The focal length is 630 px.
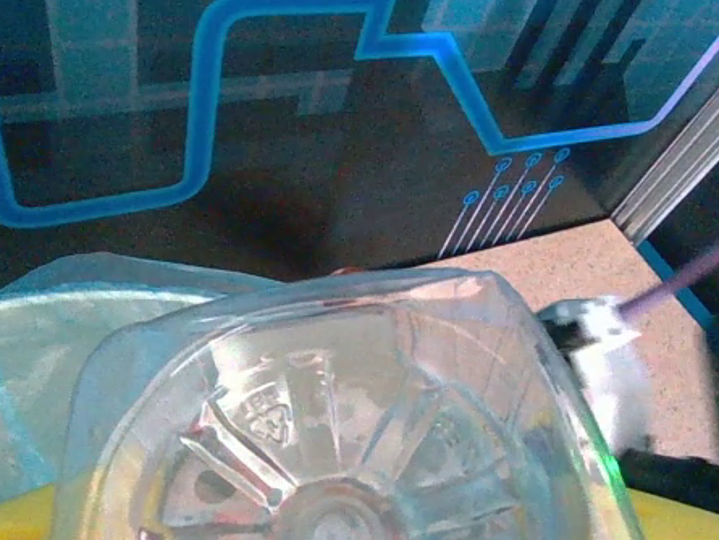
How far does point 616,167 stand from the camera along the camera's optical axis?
0.675m

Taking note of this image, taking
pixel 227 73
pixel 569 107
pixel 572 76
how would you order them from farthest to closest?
pixel 569 107
pixel 572 76
pixel 227 73

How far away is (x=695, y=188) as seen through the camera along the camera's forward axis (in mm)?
709

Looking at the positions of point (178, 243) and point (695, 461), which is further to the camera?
point (178, 243)

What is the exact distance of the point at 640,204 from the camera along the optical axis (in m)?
0.745

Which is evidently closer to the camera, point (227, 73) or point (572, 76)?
point (227, 73)

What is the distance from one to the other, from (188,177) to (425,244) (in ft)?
0.920

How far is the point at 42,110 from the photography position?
0.318 metres

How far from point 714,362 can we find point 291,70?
0.271 meters

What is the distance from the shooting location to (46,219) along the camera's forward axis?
1.229ft

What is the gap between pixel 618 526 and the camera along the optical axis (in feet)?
0.237

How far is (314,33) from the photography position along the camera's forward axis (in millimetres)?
360

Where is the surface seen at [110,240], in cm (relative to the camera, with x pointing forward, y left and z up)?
(41.4, 16.5, 2.0)

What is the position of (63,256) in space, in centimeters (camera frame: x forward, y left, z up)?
(40.6, 19.3, 0.9)

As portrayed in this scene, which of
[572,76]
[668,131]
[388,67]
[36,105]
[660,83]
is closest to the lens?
[36,105]

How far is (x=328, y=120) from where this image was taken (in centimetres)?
42.1

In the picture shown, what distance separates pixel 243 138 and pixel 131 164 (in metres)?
0.070

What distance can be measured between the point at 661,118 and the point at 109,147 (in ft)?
1.741

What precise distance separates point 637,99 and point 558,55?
146mm

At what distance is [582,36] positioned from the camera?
47.2 cm

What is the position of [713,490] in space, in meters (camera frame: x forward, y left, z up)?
(0.248, -0.140, -0.087)

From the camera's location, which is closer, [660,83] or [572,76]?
[572,76]

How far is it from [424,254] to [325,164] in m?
0.208
